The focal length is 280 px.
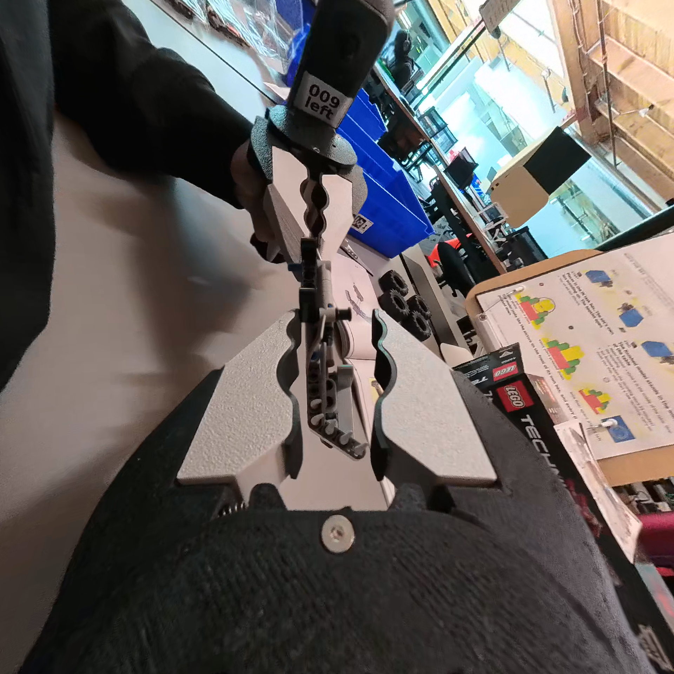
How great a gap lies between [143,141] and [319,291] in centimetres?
23.2

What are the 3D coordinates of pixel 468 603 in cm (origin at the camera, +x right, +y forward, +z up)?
(2.0, 4.2, -4.0)

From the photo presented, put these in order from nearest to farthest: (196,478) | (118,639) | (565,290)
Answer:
(118,639)
(196,478)
(565,290)

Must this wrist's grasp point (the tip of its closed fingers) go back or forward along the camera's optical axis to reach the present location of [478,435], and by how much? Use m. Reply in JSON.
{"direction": "back", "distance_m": 0.081}

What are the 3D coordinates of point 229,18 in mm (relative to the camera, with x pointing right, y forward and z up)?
(-229, 605, 681)

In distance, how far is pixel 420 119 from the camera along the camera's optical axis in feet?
11.856

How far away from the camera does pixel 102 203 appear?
0.750ft

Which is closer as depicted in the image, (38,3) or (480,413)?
(480,413)

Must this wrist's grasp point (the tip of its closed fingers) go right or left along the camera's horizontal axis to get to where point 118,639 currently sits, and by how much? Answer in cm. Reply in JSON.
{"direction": "left", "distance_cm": 3.0}

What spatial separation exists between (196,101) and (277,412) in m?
0.286

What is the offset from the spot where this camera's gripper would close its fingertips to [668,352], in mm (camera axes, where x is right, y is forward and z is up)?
(457, 237, -36)

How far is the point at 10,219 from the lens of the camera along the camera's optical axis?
0.119 metres

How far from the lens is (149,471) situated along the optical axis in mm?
63

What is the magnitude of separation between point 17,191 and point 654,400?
24.78 inches

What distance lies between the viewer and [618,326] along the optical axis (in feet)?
1.380

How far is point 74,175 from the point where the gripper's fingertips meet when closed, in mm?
246

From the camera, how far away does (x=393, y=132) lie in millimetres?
3168

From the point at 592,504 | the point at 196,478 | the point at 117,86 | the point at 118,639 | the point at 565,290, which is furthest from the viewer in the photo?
the point at 565,290

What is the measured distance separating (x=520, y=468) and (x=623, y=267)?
1.908 ft

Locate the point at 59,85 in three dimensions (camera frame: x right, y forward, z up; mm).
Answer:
(-220, 224, 200)

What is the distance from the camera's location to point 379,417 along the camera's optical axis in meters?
0.077

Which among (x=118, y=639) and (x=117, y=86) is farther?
(x=117, y=86)

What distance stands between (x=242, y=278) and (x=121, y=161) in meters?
0.141

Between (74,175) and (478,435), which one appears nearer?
(478,435)

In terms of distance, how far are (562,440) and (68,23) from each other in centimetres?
55.2

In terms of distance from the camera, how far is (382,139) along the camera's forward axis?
3231 mm

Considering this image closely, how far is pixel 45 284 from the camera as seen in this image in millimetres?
152
